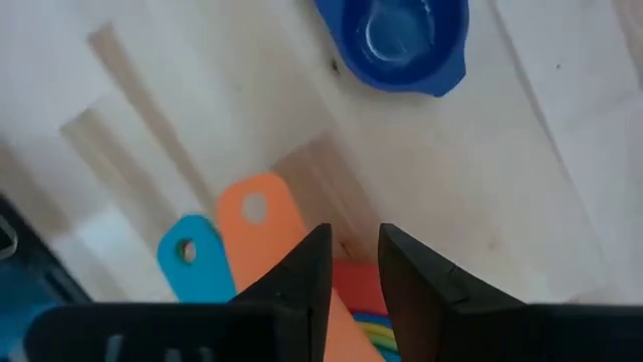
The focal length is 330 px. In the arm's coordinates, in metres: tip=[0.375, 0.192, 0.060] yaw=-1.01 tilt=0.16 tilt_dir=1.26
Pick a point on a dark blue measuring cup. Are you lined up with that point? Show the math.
Dark blue measuring cup: pixel (398, 36)
Spot straight below the gripper: (360, 190)
Error right in the picture ≈ 0.015 m
Error up in the picture ≈ 0.073 m
Picture right, in the arm's axes = (cos(yaw), sin(yaw)) = (cos(-1.01), sin(-1.01)) = (0.532, -0.847)
Picture up, in the arm's axes = (-sin(yaw), cos(yaw)) = (0.847, 0.532)
Move = error right × picture right + error up × picture up = 0.015 × (0.532, -0.847) + 0.073 × (0.847, 0.532) = (0.070, 0.026) m
Goal = tip + move = (0.375, 0.192) + (0.070, 0.026) = (0.445, 0.218) m
Length of the move = √(0.070² + 0.026²) = 0.075 m
Lined up (within 0.02 m)? 0.075 ≥ 0.02, so no
